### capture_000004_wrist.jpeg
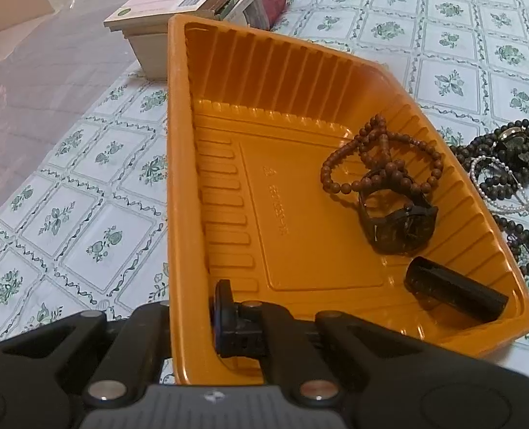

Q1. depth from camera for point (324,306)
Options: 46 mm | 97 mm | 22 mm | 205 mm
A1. 205 mm

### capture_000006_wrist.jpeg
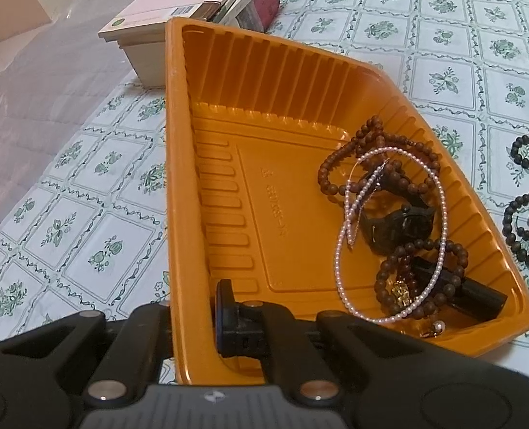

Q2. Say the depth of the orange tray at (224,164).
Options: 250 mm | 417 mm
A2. 250 mm

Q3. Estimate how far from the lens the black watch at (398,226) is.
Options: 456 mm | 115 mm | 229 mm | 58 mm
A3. 229 mm

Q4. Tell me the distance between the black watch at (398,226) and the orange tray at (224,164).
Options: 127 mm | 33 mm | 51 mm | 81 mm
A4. 127 mm

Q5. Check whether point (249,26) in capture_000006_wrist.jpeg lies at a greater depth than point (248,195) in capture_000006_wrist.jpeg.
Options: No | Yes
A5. Yes

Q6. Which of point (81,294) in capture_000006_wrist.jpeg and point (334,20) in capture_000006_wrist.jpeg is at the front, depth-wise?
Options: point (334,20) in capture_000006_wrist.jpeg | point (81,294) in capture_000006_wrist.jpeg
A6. point (81,294) in capture_000006_wrist.jpeg

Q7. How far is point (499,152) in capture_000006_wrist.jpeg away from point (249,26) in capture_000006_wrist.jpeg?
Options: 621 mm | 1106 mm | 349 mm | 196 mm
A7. 349 mm

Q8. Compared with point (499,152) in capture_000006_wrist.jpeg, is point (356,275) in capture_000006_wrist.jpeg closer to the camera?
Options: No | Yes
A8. Yes

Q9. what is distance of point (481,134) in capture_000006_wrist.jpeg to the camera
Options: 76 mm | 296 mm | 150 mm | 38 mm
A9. 296 mm

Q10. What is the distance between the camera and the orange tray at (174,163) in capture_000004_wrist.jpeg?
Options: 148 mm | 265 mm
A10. 148 mm

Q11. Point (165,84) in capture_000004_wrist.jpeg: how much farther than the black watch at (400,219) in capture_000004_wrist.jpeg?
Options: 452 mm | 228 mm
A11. 228 mm

